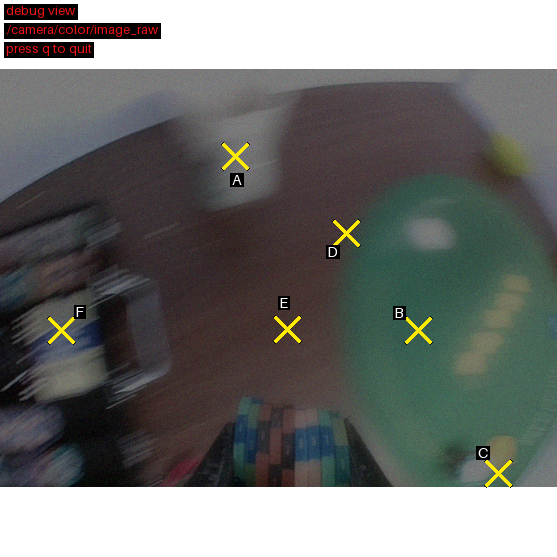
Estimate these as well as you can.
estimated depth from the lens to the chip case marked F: 0.22m.
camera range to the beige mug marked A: 0.22m.
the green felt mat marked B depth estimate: 0.32m.
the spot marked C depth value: 0.28m.
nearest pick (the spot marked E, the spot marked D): The spot marked E.
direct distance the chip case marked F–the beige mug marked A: 0.23m.
